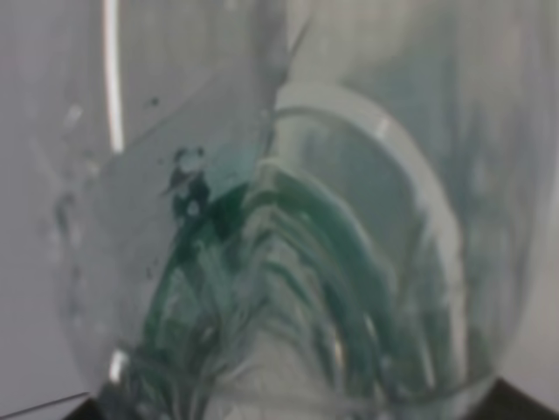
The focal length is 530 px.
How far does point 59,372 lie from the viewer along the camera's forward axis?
38.9 centimetres

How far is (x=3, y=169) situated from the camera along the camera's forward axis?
1.119ft

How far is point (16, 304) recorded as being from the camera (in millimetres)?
368

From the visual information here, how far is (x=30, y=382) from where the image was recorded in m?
0.39

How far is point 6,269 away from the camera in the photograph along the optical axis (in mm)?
358

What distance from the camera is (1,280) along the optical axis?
0.36 metres

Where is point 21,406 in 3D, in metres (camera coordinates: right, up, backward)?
(-0.192, -0.140, -0.389)

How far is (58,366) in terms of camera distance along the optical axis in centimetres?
38.9

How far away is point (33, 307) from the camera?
14.69 inches

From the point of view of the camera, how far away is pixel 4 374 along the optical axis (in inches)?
14.90
